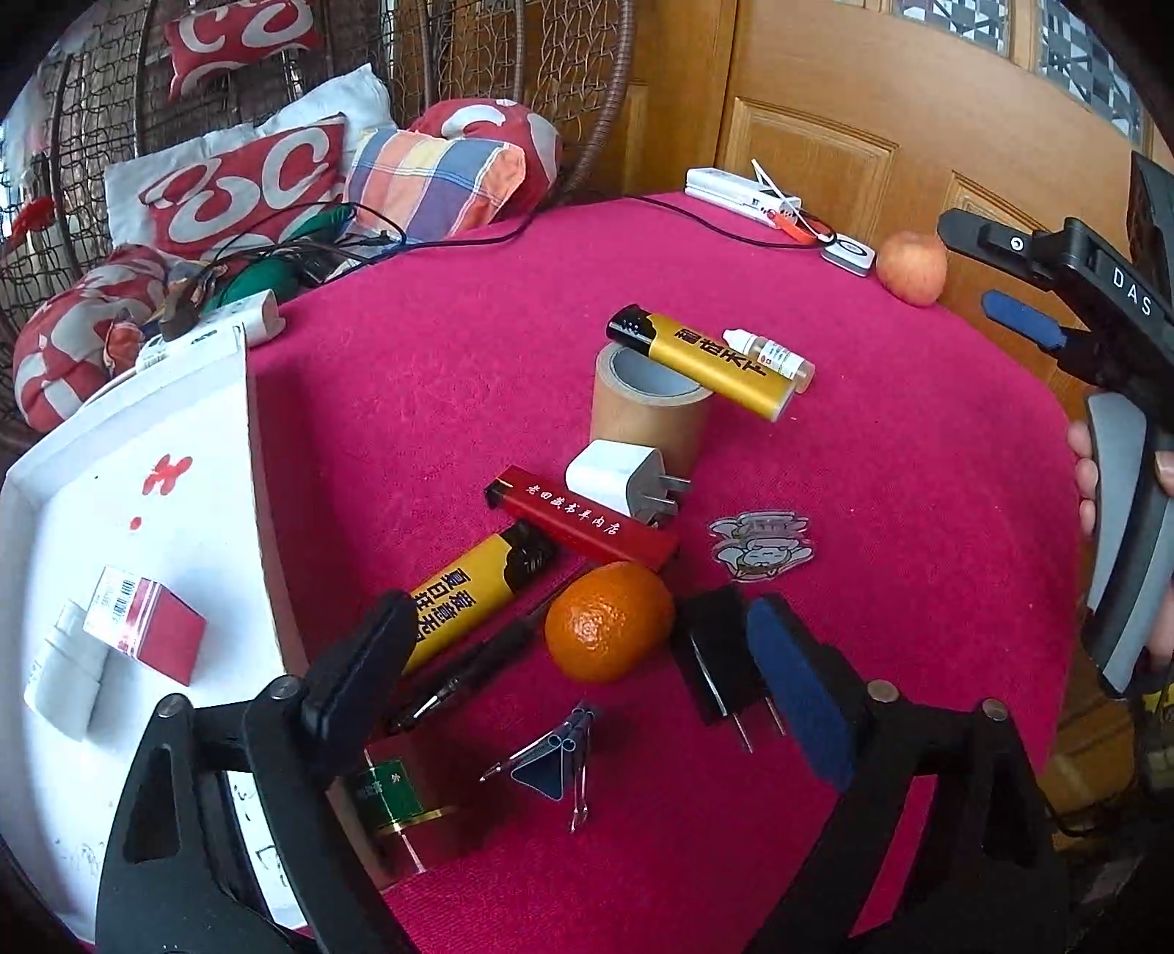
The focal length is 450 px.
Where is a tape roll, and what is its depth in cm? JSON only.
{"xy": [642, 402], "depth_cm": 16.4}
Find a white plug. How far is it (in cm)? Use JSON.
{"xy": [625, 478], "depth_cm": 15.8}
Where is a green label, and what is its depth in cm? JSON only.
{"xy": [385, 796], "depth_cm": 9.0}
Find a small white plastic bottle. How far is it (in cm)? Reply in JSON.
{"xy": [760, 346], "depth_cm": 25.0}
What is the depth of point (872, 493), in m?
0.202
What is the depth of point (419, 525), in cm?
17.9
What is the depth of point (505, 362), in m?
0.251
